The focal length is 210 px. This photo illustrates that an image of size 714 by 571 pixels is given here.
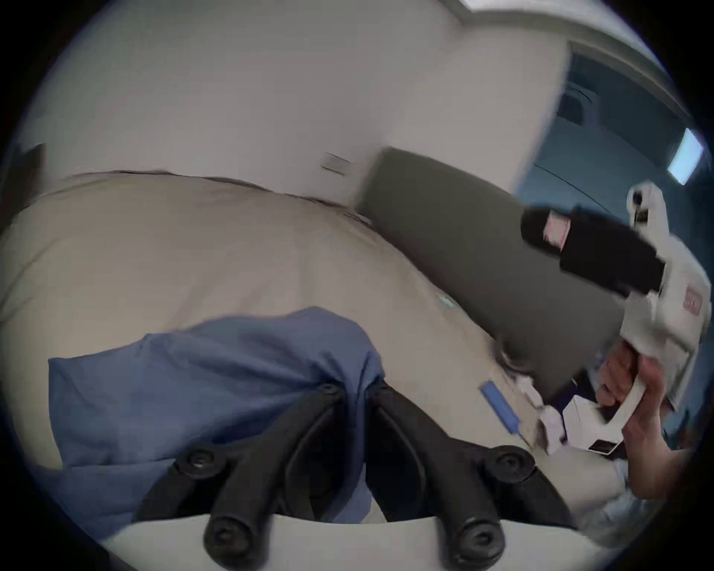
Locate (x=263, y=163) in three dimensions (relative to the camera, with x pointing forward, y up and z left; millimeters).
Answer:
(920, 649, 491)

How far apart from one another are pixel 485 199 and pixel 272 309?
0.82 meters

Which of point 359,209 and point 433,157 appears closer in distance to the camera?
point 433,157

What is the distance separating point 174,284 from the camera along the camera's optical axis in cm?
29.6

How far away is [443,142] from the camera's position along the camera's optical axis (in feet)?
2.90

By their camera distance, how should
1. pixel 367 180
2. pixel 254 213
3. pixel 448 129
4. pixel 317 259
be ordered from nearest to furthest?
pixel 317 259 < pixel 254 213 < pixel 448 129 < pixel 367 180

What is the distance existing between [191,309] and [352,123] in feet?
4.03

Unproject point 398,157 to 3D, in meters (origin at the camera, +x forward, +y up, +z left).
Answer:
(1.046, 0.731, -0.235)

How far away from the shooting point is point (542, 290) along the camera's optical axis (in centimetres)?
53.6

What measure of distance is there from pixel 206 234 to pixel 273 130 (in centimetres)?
74.8

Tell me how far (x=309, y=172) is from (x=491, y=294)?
110.5cm

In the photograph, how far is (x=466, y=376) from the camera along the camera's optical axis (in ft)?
1.51

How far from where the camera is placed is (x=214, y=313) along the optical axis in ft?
0.99

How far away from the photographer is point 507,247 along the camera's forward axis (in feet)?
2.08

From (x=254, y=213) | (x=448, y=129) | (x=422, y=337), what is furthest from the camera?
(x=448, y=129)

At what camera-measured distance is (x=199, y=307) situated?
294 mm

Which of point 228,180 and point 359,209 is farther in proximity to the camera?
point 359,209

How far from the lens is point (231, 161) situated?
2.709 feet

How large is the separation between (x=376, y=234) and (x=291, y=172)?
0.59 meters

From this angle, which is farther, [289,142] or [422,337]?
[289,142]

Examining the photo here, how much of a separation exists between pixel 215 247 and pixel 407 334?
51.8 cm

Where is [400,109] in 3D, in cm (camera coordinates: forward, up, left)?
(101.9, 113.1, -27.6)

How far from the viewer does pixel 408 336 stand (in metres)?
0.49
